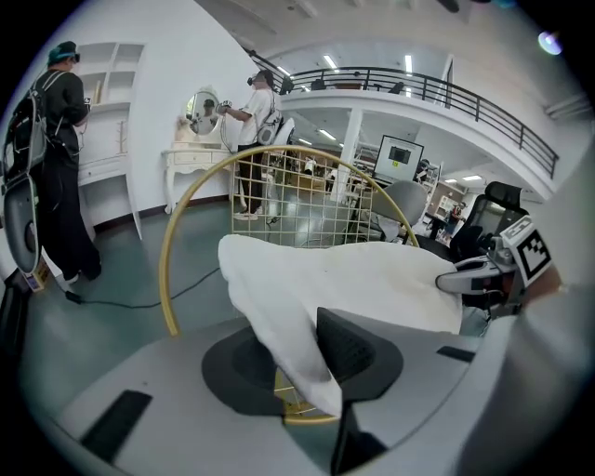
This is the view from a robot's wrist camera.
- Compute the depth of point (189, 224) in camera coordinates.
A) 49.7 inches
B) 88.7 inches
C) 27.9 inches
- A)
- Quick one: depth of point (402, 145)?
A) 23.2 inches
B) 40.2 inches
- B)
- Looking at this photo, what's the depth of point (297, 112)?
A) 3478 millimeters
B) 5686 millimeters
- A)
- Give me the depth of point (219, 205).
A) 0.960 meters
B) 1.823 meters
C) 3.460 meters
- B)
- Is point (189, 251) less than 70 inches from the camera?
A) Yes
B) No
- A)
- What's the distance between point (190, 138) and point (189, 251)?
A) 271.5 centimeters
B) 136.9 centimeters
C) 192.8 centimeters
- B)
